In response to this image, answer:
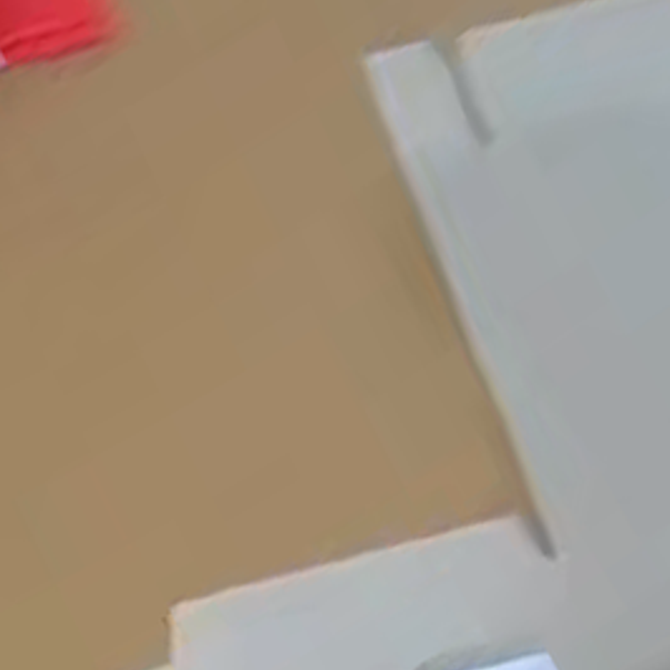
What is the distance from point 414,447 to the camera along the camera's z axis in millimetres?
538

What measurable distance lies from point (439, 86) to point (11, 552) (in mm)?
209

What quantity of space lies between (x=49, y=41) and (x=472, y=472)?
0.220 metres

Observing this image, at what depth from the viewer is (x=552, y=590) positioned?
49.7 cm

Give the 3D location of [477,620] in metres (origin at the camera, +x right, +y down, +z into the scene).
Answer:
(0.040, 0.081, 0.489)

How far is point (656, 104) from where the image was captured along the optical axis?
583 millimetres

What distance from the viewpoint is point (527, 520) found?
509 mm

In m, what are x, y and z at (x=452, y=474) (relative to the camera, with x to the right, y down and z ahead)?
(0.035, 0.042, 0.527)

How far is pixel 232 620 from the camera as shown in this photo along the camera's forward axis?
19.28 inches

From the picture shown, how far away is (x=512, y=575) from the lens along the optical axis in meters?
0.494

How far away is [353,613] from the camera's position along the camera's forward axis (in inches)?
19.23

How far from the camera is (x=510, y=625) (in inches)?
19.27

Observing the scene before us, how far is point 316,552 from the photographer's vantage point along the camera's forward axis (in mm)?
531

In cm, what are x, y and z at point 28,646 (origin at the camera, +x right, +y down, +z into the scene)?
(-9.5, 9.7, 53.9)
